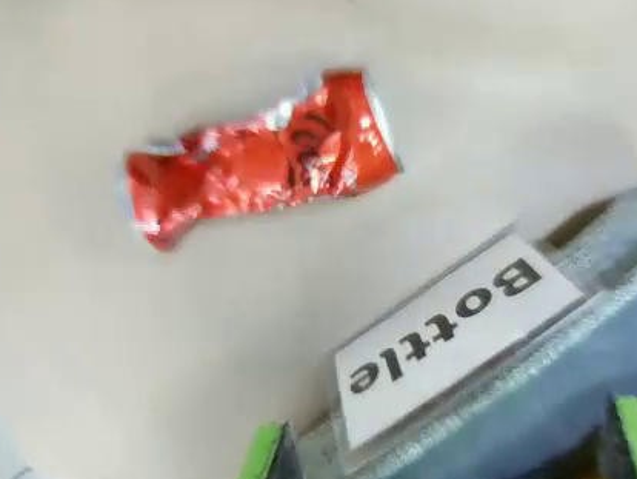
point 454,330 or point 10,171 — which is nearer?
point 454,330

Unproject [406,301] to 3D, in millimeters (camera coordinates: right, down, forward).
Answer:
(44, 31, 275)

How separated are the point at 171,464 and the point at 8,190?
18.5 centimetres

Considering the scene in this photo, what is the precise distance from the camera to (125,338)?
291 millimetres

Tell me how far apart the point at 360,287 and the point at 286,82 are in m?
0.11

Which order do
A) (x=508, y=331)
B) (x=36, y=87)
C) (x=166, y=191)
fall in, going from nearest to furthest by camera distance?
(x=508, y=331)
(x=166, y=191)
(x=36, y=87)

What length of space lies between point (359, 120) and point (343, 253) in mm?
75

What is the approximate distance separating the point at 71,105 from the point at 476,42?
0.720ft

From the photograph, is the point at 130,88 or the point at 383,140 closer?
the point at 383,140

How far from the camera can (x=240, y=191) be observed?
0.811 ft

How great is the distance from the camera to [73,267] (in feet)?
0.95

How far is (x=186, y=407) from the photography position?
0.955 ft

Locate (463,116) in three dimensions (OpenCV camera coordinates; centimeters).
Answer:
(7.3, -6.3, 27.1)

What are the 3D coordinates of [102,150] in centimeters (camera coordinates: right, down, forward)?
(-11.7, -4.9, 28.5)

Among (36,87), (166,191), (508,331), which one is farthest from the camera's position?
(36,87)

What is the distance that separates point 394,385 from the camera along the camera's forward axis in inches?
8.85

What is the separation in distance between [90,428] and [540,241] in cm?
27.4

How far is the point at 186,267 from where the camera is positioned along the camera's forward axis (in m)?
0.29

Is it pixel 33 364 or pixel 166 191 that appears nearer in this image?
pixel 166 191

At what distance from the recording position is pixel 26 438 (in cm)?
30.1

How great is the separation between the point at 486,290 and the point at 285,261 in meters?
0.10

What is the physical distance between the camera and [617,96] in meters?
0.26

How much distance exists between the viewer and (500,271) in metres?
0.25
